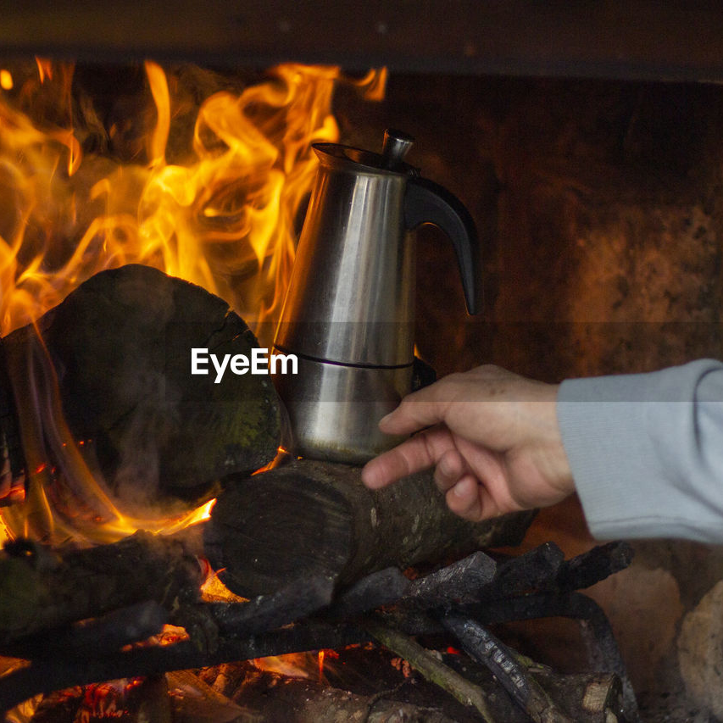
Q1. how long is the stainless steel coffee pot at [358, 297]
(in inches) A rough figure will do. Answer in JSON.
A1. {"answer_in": 8}

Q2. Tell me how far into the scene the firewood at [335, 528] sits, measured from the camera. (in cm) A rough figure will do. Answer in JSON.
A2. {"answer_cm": 76}

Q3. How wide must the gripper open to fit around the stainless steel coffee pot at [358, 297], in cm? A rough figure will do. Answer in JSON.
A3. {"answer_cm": 12}

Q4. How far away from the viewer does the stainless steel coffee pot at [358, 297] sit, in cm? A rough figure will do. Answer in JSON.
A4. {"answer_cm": 82}

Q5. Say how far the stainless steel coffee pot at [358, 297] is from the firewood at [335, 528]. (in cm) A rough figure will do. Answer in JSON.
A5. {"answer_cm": 15}

